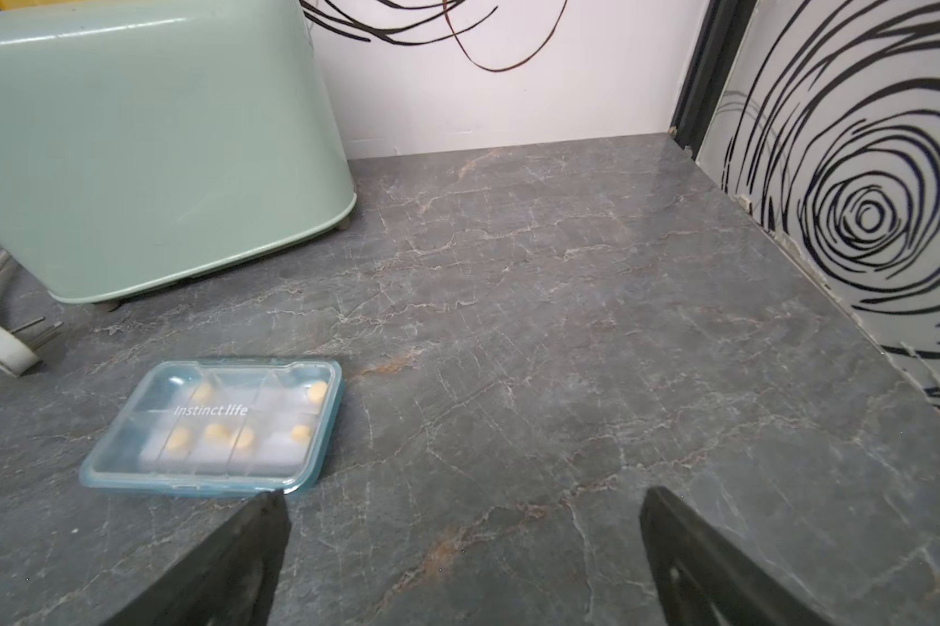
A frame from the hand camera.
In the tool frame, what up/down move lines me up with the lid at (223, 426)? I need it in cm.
down: 5.3
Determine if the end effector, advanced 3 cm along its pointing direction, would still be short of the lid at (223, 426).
Yes
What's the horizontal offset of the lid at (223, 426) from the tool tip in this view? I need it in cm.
left: 12.3
